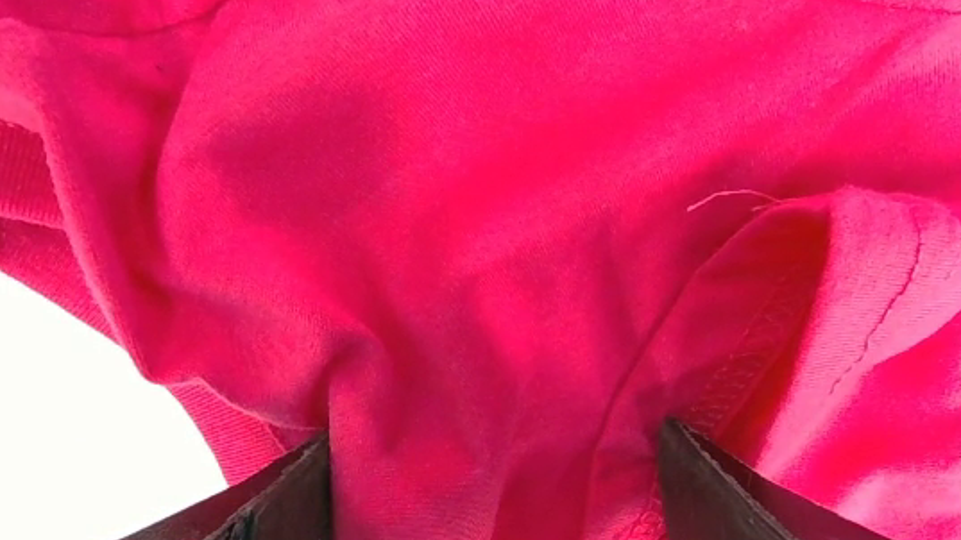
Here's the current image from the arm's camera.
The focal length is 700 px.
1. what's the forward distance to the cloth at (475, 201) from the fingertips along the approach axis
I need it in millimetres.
19 millimetres.
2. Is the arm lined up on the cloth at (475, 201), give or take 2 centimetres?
No.
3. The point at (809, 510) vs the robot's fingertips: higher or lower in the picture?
Lower.
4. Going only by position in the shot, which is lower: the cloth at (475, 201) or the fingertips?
The fingertips.
